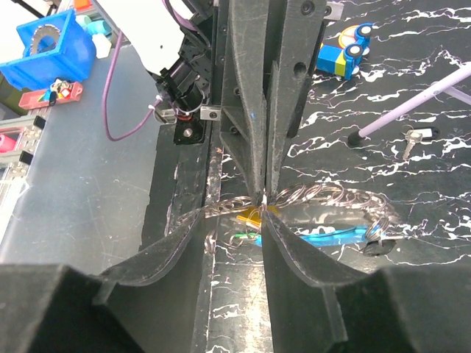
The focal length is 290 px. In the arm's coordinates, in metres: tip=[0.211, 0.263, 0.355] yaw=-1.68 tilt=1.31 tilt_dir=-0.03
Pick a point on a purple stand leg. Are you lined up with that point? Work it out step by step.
Purple stand leg: at (455, 77)
Spot straight below the gripper: (296, 282)
Offset right in the image ≈ 0.217 m
Offset up in the image ≈ 0.205 m
Image right, in the arm's axes = (cos(yaw), sin(yaw)) = (cos(-1.68), sin(-1.68)) = (-0.109, -0.994)
Image up, in the arm's axes = (-sin(yaw), cos(yaw)) = (0.994, -0.109)
Move = offset right × image right + offset up × image up = 0.217 × (-0.109, -0.994) + 0.205 × (0.994, -0.109) = (0.180, -0.238) m
Target = tip + move = (0.211, 0.263) + (0.180, -0.238) = (0.391, 0.025) m
Distance to move = √(0.180² + (-0.238)²) = 0.298 m
Lined up (within 0.02 m)? 0.298 ≥ 0.02, so no
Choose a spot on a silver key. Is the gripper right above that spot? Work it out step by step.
Silver key: at (413, 136)
Spot straight below the gripper: (296, 282)
Offset right in the image ≈ 0.212 m
Offset up in the image ≈ 0.220 m
Image right, in the arm's axes = (cos(yaw), sin(yaw)) = (cos(-1.68), sin(-1.68)) = (-0.109, -0.994)
Image up, in the arm's axes = (-sin(yaw), cos(yaw)) = (0.994, -0.109)
Move = offset right × image right + offset up × image up = 0.212 × (-0.109, -0.994) + 0.220 × (0.994, -0.109) = (0.196, -0.235) m
Target = tip + move = (0.211, 0.263) + (0.196, -0.235) = (0.407, 0.028) m
Distance to move = √(0.196² + (-0.235)²) = 0.306 m
Lined up (within 0.02 m)? 0.306 ≥ 0.02, so no
